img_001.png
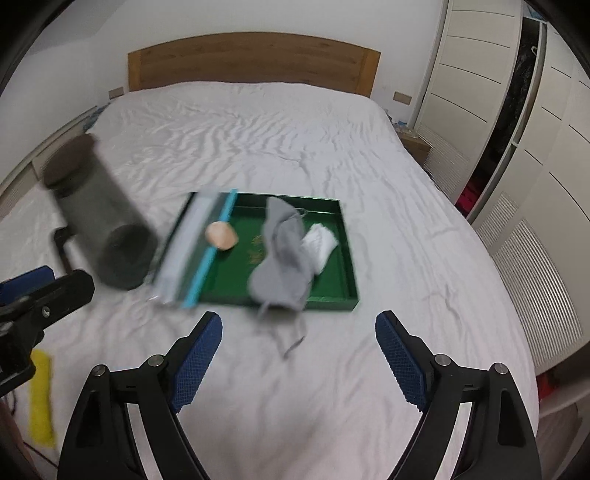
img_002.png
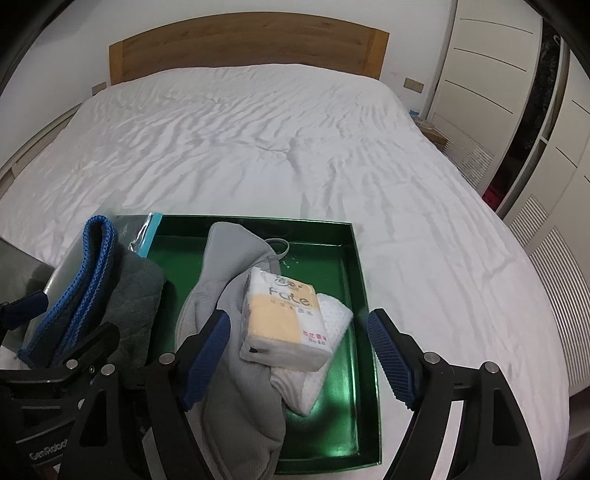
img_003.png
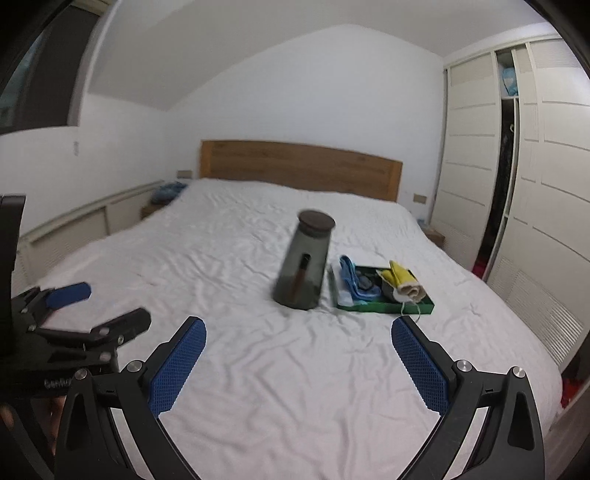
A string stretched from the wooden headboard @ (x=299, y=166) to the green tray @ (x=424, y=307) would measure 164.8 cm.
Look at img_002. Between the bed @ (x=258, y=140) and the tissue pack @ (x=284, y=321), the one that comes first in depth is the tissue pack.
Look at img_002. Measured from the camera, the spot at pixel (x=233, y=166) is 33.3 cm away.
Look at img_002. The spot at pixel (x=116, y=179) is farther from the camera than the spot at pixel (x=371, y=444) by 17.0 cm.
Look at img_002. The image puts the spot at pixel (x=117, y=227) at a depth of 20.0 cm.
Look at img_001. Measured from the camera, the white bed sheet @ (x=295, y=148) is 68.6 cm away.
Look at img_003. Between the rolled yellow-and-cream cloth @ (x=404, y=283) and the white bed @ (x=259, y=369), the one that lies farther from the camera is the rolled yellow-and-cream cloth.
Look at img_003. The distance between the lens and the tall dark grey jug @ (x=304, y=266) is 55.3 cm.
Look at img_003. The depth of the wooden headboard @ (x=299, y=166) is 191.4 cm.
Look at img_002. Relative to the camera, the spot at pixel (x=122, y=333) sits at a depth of 12.8 cm.
